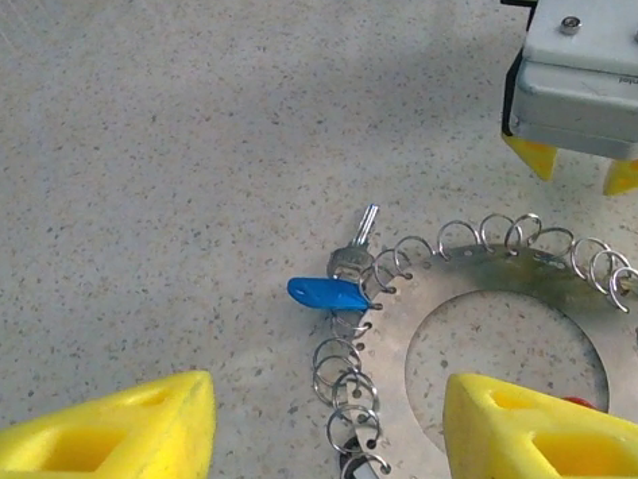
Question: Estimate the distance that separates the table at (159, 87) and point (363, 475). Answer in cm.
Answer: About 31.7 cm

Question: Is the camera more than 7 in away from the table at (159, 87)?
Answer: Yes

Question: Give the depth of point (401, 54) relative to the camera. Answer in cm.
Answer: About 37.6 cm

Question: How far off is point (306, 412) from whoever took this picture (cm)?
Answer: About 25.0 cm

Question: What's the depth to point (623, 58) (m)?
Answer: About 0.138 m

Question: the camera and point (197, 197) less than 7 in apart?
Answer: No

